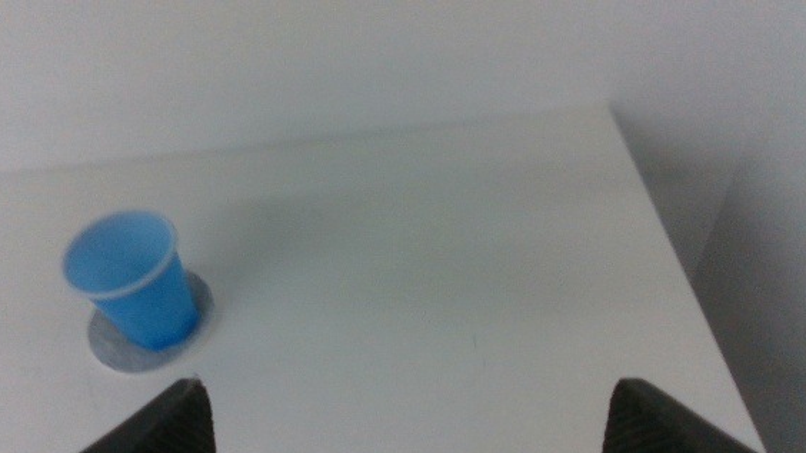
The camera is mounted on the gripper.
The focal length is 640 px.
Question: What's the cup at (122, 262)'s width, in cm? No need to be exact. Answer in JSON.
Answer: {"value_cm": 6}

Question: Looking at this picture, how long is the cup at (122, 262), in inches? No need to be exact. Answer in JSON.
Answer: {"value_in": 4}

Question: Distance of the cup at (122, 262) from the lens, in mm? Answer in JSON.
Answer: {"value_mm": 416}

